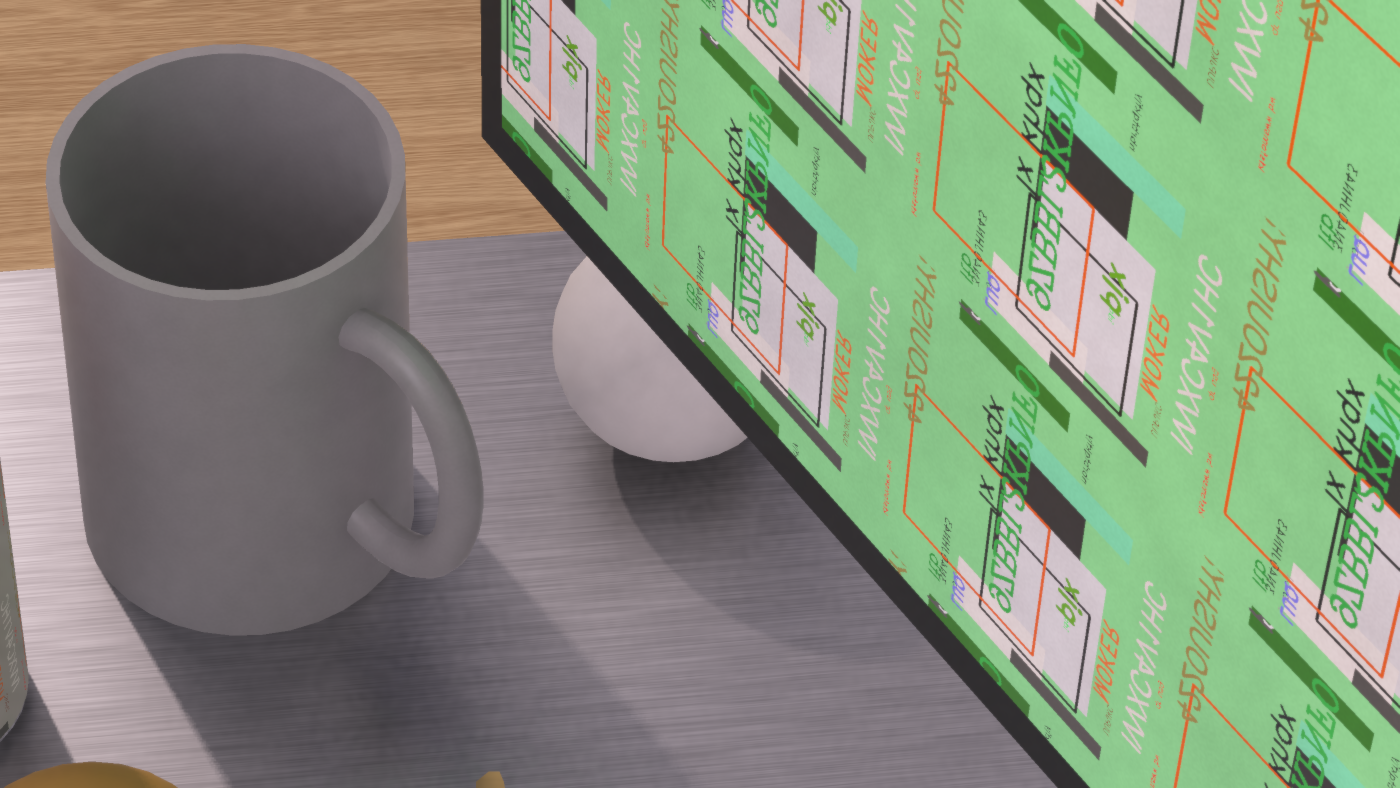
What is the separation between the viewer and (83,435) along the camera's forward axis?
1030 millimetres

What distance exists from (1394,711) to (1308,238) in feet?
0.29

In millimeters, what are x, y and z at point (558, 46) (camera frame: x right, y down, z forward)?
(-29, -71, 923)

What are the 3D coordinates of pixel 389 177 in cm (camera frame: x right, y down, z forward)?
(-6.9, -4.8, 100.7)

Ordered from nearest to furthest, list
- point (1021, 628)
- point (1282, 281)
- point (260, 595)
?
point (1282, 281) → point (1021, 628) → point (260, 595)

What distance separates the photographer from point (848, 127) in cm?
82.7

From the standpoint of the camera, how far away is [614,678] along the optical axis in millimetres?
1047

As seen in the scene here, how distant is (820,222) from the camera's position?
85.3cm

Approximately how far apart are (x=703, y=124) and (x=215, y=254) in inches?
8.60

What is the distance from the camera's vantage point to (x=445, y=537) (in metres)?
1.01

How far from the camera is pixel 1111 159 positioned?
2.459 feet

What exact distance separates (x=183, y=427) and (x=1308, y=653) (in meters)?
0.32

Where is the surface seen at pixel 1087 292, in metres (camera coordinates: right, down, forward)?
(0.066, -0.017, 0.775)

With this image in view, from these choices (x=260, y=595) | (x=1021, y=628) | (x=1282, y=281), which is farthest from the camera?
(x=260, y=595)

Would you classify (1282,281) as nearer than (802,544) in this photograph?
Yes

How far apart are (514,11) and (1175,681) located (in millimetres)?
220

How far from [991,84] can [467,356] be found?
35.8 centimetres

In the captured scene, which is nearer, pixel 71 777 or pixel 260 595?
pixel 71 777

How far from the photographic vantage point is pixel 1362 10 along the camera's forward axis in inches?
26.30

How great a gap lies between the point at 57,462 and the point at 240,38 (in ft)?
3.65

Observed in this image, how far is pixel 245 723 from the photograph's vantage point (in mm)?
1035

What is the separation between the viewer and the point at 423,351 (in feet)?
3.22
